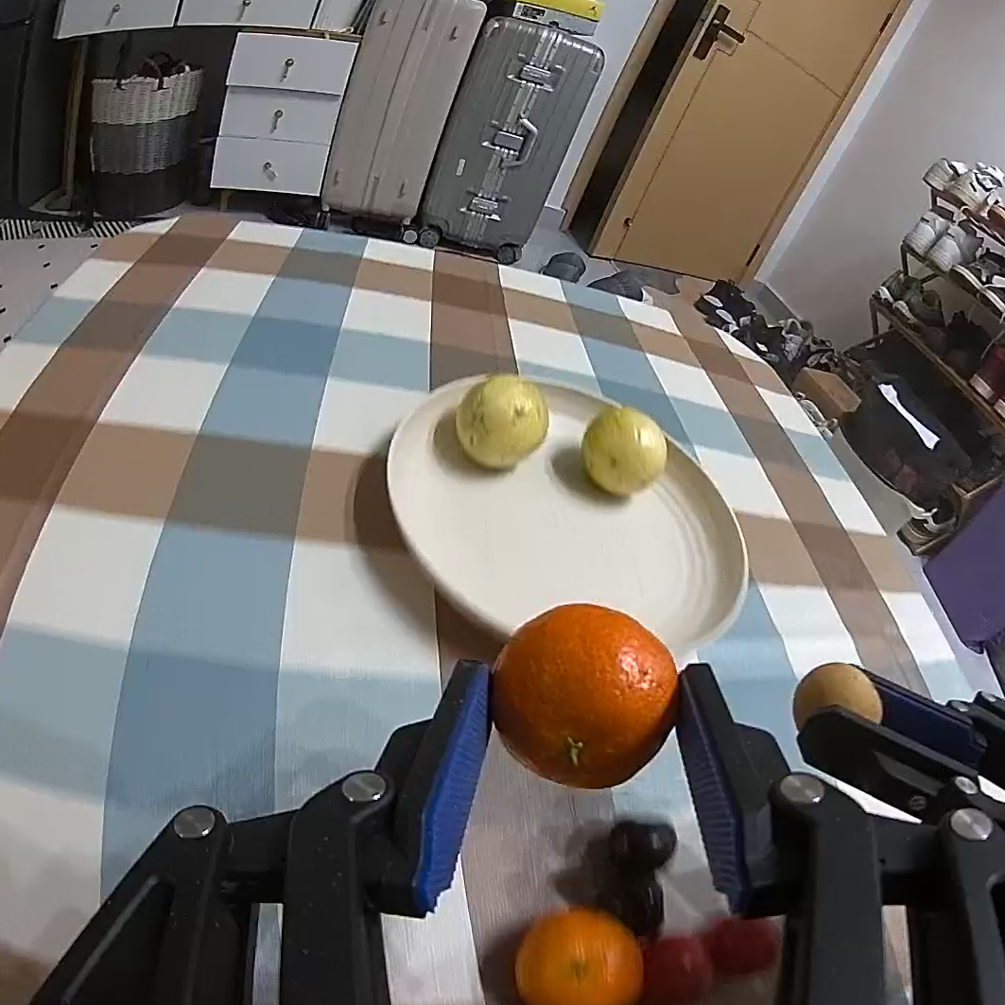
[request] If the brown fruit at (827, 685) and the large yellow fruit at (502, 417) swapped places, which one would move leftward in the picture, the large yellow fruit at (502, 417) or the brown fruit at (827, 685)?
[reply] the brown fruit
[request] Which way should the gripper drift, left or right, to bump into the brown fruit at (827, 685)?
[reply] right
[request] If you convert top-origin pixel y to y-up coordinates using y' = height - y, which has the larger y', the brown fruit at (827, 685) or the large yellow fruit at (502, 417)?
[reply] the large yellow fruit
